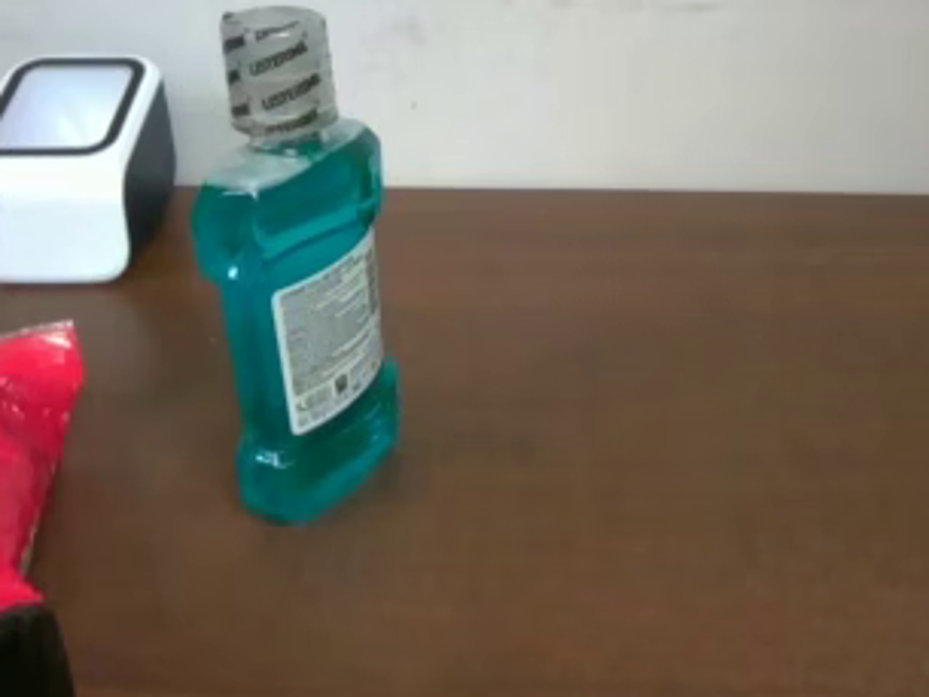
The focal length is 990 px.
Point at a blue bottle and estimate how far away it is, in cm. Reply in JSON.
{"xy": [290, 196], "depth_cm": 30.1}
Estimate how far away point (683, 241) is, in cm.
56.5
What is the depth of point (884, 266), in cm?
53.9
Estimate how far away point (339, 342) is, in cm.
33.9
